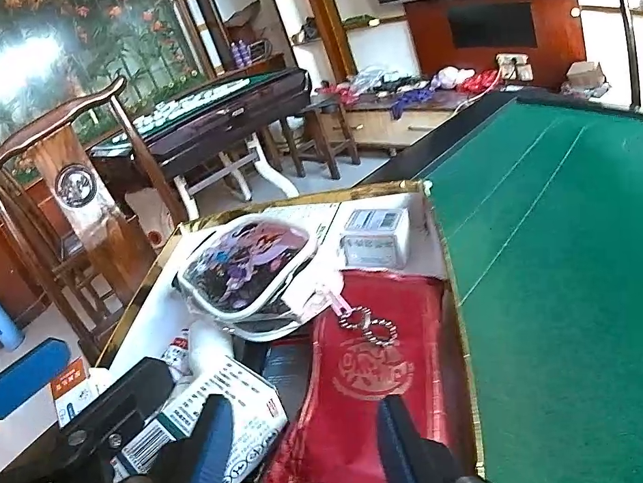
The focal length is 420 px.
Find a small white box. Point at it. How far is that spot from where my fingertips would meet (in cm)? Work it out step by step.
Where the fingertips would meet: pixel (304, 417), depth ≈ 12.9 cm
Small white box: pixel (374, 236), depth ≈ 29.0 cm
Ahead = object depth − fingertip depth = 29.0 − 12.9 = 16.1 cm
Right of the fingertips ≈ 5.0 cm
Down from the fingertips ≈ -8.2 cm
Straight-line distance = √(ahead² + right² + down²) = √(16.1² + 5.0² + (-8.2)²) = 18.7 cm
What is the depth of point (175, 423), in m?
0.156
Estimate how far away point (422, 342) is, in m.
0.189
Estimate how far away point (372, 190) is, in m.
0.329
